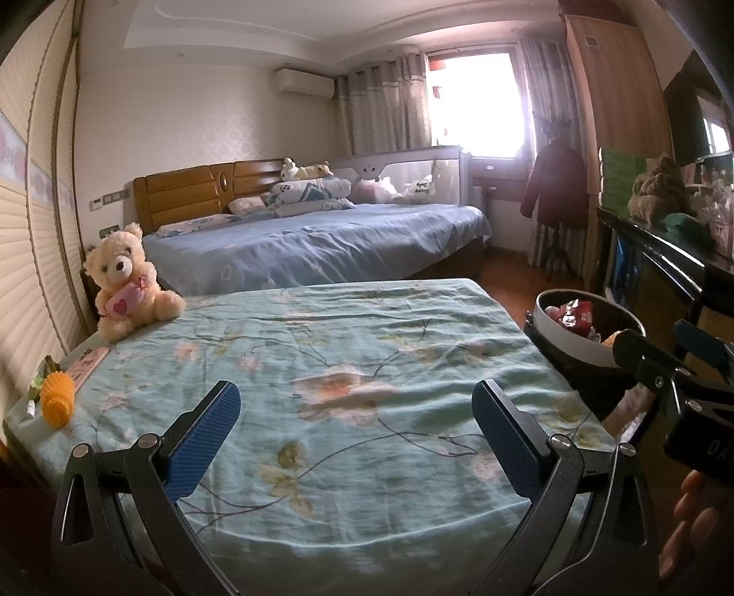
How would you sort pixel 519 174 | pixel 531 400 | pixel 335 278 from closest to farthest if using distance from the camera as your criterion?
1. pixel 531 400
2. pixel 335 278
3. pixel 519 174

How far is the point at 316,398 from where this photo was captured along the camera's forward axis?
0.896ft

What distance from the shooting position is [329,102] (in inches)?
119.14

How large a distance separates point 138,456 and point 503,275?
2.27 meters

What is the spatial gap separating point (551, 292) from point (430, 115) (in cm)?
279.6

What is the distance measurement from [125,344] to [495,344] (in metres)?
0.59

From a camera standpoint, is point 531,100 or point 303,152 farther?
point 303,152

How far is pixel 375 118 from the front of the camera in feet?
9.05

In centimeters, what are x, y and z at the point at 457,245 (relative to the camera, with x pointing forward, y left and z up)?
(142.2, -55.3, 30.0)

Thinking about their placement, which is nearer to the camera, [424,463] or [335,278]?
[424,463]

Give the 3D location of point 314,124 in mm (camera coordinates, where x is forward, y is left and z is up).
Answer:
(2977, 484, 2174)

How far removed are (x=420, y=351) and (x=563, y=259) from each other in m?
2.40

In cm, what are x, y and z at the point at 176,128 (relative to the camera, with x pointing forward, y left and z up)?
(186.3, 162.1, 158.6)

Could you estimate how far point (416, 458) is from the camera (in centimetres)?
19.5

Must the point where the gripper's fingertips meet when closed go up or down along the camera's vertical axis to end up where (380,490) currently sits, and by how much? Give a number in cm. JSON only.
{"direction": "down", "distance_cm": 10.2}

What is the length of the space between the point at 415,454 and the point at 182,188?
8.683 ft

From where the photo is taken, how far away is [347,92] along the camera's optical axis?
2.86m

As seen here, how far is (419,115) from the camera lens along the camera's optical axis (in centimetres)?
240.7

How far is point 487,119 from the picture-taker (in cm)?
216.0

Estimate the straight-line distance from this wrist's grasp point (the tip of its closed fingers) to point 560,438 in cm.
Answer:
9.4

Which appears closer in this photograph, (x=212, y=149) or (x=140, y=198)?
(x=140, y=198)

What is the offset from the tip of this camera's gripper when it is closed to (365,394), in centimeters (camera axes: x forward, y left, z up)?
(14.5, -1.3, -5.9)

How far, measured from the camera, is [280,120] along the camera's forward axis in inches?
104.00

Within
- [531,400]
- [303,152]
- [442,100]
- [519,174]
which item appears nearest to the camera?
[531,400]

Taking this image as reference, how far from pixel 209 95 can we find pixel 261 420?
10.047 ft

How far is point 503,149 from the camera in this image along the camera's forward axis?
2.19 metres

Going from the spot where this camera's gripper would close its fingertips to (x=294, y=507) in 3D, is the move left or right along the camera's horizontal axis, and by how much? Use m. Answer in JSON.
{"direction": "left", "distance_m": 0.042}
